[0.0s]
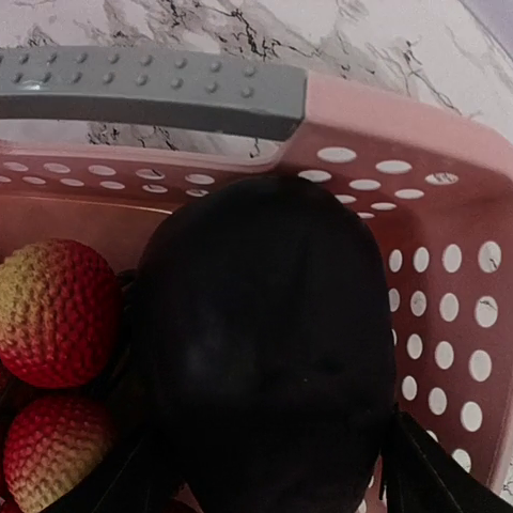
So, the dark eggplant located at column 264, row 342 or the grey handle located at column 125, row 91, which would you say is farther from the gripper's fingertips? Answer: The grey handle
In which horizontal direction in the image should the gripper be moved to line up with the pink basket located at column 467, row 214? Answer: Right
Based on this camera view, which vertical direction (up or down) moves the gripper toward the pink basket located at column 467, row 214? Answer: Up
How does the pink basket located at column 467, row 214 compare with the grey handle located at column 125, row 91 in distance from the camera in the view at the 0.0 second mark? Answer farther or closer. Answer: Farther
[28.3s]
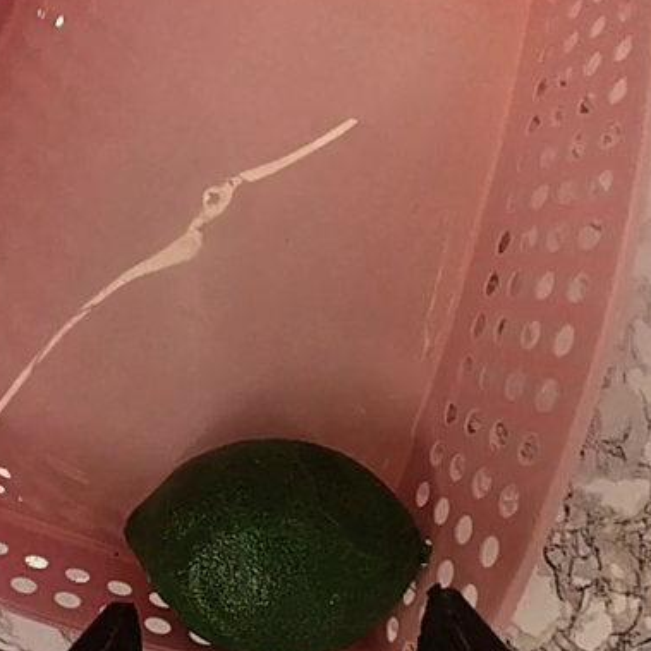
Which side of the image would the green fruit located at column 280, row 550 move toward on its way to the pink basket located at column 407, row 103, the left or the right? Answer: Right
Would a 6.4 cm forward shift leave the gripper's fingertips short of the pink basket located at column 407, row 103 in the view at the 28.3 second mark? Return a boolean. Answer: True
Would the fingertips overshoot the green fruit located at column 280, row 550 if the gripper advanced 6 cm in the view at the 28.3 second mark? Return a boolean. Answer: True
